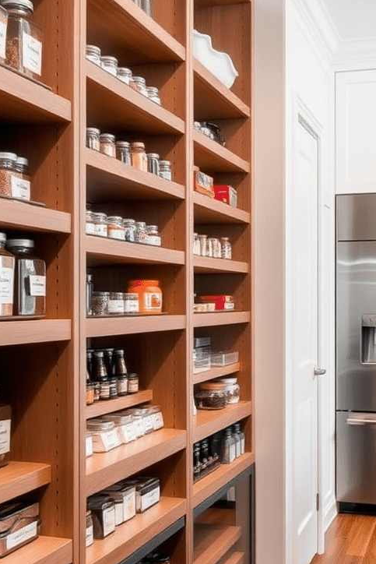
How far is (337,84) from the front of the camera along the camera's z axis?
445 cm

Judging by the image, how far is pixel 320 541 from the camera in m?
3.83

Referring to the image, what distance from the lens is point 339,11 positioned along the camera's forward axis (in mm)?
3824

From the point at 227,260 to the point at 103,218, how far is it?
3.20 feet

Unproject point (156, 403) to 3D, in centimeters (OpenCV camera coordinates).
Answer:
(-9, 37, 240)

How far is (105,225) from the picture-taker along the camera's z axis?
200 cm

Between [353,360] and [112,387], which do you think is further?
[353,360]

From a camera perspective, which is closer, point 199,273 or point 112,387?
point 112,387

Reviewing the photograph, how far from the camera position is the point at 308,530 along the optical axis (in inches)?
142

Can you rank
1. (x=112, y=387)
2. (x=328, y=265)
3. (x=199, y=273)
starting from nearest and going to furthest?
(x=112, y=387), (x=199, y=273), (x=328, y=265)

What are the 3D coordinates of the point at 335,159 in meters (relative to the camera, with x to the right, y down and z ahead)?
(0.86, -0.71, 4.45)

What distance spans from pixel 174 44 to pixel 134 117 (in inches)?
10.8

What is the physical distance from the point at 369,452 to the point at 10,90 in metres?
3.49

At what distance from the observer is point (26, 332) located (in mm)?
1560

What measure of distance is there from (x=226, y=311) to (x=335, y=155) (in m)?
1.85

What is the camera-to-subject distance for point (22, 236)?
174 centimetres

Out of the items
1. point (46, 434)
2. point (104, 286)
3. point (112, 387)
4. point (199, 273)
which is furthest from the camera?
point (199, 273)

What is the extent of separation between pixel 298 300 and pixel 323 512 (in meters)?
1.28

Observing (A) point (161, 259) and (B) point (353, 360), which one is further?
(B) point (353, 360)

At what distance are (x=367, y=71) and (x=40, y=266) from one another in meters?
3.24

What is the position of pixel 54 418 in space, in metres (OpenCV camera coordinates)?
(-0.29, 0.29, 1.71)

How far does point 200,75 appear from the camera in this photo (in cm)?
257

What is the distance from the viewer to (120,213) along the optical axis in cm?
250
